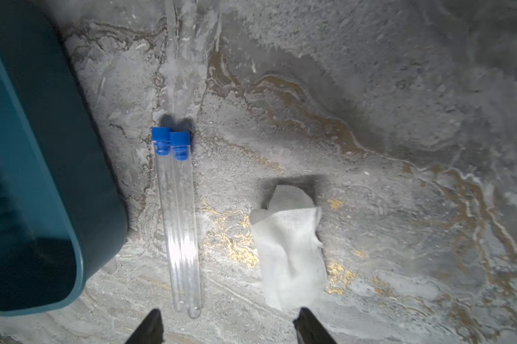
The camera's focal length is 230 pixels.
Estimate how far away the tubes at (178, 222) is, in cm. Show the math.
True span ≈ 3.1 cm
Opposite edges: (163, 224), (196, 221)
Span in pixels = sqrt((196 - 163)^2 + (224 - 221)^2) = 33 px
Distance = focal length * true span / span in pixels = 230 * 3.1 / 33 = 21.6 cm
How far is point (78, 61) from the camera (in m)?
0.199
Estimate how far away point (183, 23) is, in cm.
16.8
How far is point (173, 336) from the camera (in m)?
0.243
